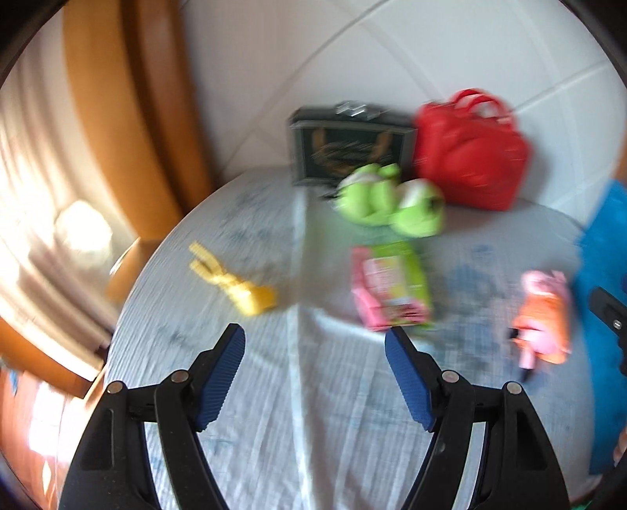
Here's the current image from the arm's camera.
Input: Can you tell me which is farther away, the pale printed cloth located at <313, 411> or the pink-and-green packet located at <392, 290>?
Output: The pink-and-green packet
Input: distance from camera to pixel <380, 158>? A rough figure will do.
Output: Roughly 463mm
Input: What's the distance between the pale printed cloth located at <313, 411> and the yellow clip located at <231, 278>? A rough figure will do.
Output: Roughly 213mm
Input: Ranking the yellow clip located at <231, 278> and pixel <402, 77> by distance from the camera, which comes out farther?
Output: Pixel <402, 77>
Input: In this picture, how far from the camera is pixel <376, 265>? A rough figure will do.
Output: Roughly 368mm
